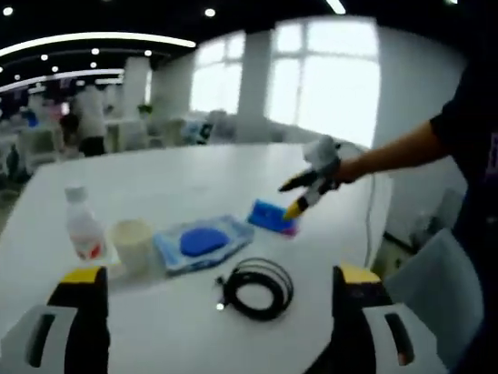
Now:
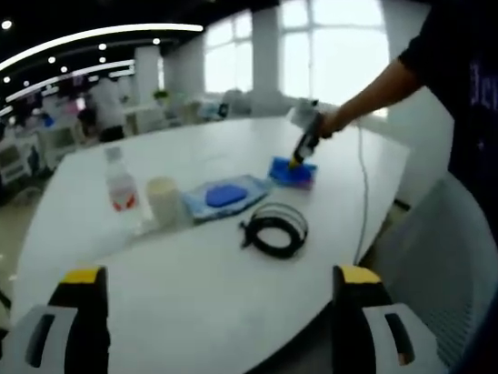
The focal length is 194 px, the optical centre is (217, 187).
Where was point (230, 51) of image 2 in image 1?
[220, 71]
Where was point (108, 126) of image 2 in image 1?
[89, 136]
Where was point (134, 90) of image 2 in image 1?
[120, 101]
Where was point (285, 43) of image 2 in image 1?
[276, 67]
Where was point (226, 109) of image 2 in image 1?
[209, 130]
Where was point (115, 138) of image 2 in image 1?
[94, 154]
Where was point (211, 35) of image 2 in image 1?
[202, 53]
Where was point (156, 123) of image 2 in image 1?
[138, 137]
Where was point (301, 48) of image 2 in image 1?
[291, 74]
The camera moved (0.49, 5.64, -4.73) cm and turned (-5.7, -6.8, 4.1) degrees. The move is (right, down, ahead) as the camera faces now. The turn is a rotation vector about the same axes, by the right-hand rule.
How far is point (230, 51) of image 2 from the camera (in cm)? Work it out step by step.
Match in image 1: (220, 71)
Lens distortion: too large to triangulate
Depth ~ 326.9 cm
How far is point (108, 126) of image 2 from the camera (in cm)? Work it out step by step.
Match in image 1: (89, 136)
Lens distortion: too large to triangulate
Depth ~ 232.3 cm
